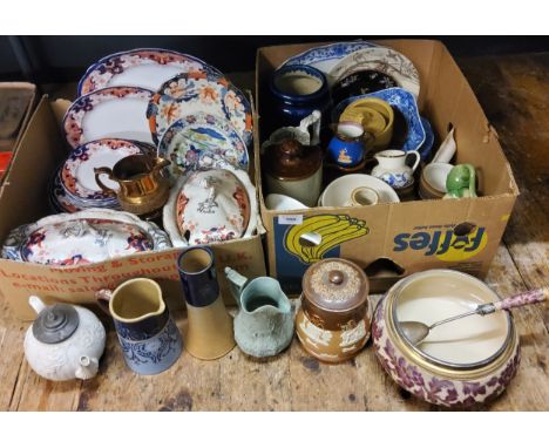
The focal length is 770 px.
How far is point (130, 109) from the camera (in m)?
1.620
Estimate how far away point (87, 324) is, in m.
1.310
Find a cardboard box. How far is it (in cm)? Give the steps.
Position in the image: (417, 218)
Endpoints: (271, 275), (494, 131)
Size in pixels = sqrt((494 - 271)^2 + (275 - 131)^2) = 265 px
True size: about 47.5 cm
Distance from the camera = focal length * true size / size in pixels = 770 * 47.5 / 265 = 138.0 cm
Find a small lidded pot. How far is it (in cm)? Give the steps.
Position in the image: (334, 310)
Endpoints: (331, 361), (337, 258)
Size in pixels = sqrt((337 - 331)^2 + (361 - 258)^2) = 103 px
True size: about 17.3 cm
Distance from the camera = focal length * true size / size in pixels = 770 * 17.3 / 103 = 129.3 cm
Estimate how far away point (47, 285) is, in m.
1.337
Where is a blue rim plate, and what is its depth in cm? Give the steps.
Position in the image: (135, 60)
Endpoints: (81, 77), (216, 68)
Size in pixels = sqrt((216 - 81)^2 + (77 - 68)^2) = 135 px
True size: about 28.8 cm
Distance from the camera = focal length * true size / size in pixels = 770 * 28.8 / 135 = 164.3 cm
